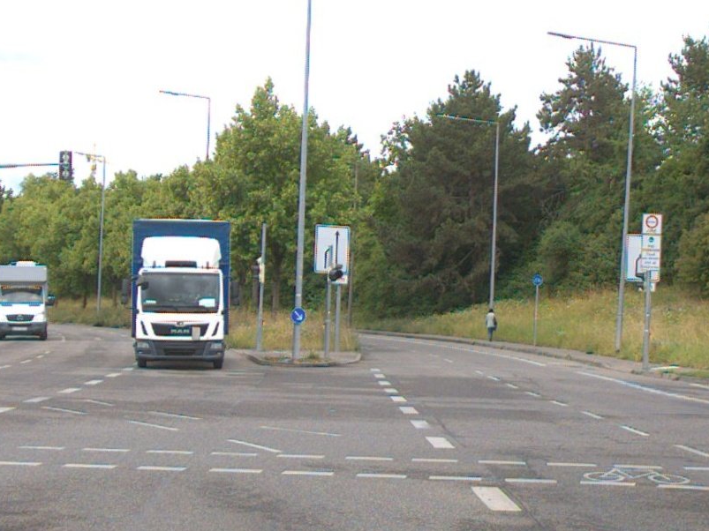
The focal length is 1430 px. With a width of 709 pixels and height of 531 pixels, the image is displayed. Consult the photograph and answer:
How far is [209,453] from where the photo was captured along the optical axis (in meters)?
15.0

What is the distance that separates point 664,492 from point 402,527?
10.7ft

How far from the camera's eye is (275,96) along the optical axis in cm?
6103

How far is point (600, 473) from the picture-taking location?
1371 centimetres

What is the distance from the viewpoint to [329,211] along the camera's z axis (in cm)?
5944

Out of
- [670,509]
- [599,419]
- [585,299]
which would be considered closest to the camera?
[670,509]

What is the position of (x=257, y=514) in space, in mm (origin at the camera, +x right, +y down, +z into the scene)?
(-704, 1732, 10360)

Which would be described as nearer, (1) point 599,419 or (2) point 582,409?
(1) point 599,419

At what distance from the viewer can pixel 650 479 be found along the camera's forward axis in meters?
13.3

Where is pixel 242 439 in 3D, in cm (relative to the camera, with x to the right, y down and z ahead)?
(-132, 196, 1679)

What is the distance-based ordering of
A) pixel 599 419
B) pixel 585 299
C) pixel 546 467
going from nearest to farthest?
pixel 546 467
pixel 599 419
pixel 585 299

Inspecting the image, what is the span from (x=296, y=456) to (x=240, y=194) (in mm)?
44995

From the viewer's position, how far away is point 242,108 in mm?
60098

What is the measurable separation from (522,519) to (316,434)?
7.46 metres

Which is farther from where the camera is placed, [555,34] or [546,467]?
[555,34]

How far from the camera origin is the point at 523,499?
1157 centimetres

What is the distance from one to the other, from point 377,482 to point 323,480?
1.56 ft

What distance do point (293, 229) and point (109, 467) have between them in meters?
45.8

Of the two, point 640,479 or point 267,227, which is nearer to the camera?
point 640,479

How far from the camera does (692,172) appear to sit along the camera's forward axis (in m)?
79.3

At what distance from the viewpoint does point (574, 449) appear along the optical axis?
1629 cm

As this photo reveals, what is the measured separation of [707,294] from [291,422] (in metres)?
52.7

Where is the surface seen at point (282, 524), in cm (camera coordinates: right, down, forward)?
(-50, 171, 982)
